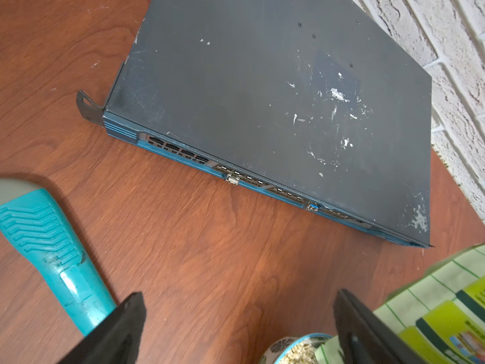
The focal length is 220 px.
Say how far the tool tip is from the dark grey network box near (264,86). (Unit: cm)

19 centimetres.

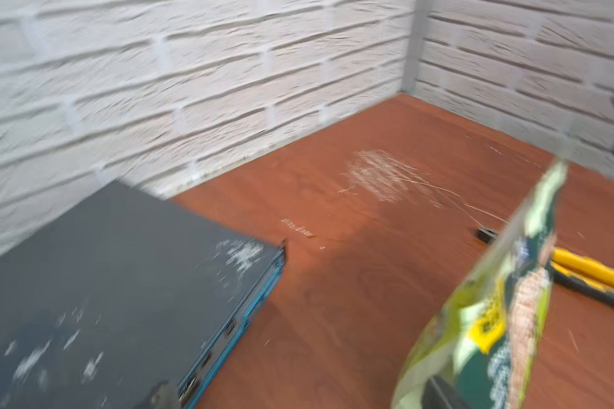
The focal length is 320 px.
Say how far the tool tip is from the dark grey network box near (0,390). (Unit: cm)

33 centimetres.

